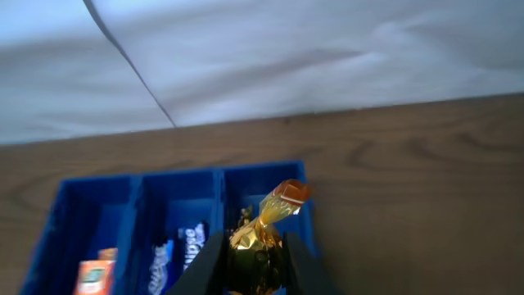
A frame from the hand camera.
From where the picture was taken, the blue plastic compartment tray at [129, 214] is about 12 inches away.
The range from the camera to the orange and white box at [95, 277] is 12 inches.
